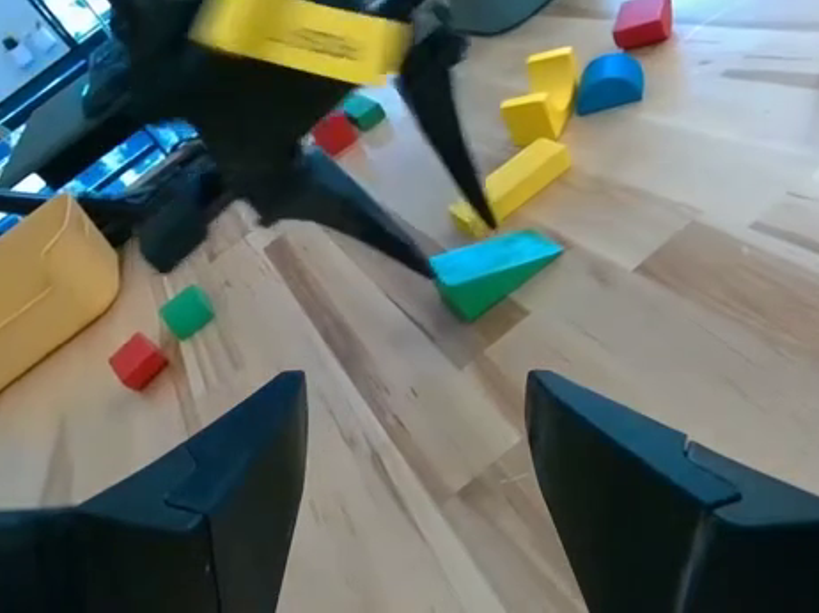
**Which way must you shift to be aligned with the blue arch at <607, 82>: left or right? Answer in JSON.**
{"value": "right"}

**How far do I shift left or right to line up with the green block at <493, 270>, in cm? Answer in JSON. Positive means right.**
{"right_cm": 4.9}

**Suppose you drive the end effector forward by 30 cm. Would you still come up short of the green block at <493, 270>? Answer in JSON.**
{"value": false}

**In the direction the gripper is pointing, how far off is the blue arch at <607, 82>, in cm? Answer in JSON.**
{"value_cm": 27.0}

